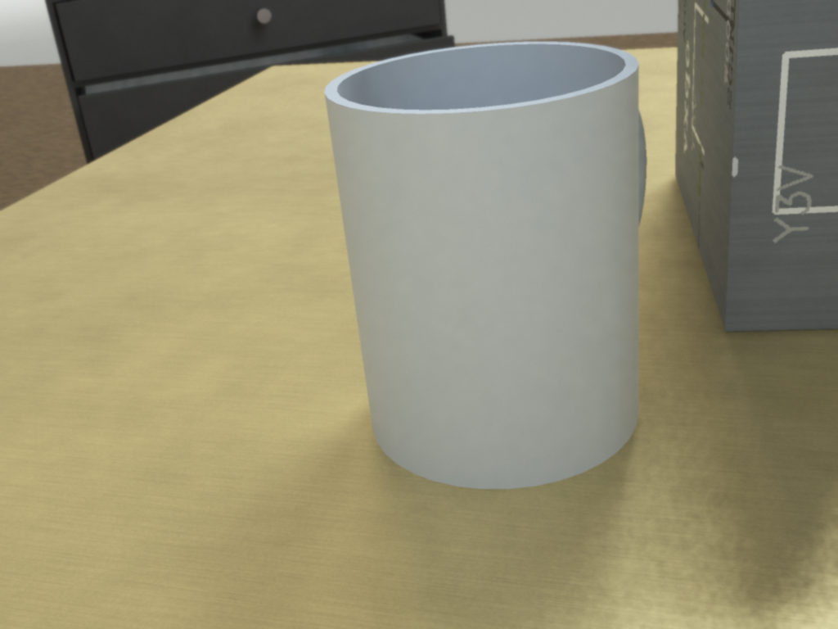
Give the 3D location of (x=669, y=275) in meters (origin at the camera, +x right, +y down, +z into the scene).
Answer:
(0.091, -0.014, 0.346)

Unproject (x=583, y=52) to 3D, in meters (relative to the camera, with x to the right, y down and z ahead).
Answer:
(0.044, -0.069, 0.250)

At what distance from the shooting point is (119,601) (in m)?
0.217

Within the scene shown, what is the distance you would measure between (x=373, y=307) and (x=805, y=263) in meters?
0.140

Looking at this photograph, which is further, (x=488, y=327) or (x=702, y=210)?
(x=702, y=210)

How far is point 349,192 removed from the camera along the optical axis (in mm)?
228

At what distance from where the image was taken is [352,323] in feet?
1.103

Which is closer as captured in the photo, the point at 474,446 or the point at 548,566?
the point at 548,566

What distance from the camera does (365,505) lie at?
240 mm

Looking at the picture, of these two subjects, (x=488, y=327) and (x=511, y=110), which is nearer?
(x=511, y=110)

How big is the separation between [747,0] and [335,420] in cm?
16.5

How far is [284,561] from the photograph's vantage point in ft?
0.734

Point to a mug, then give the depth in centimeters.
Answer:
(495, 255), 21.3 centimeters

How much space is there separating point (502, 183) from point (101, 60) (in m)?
1.540

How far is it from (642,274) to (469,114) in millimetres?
169

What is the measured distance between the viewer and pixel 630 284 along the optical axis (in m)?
0.237

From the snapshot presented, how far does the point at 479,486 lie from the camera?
0.241m

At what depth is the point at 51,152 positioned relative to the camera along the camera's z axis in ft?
11.594
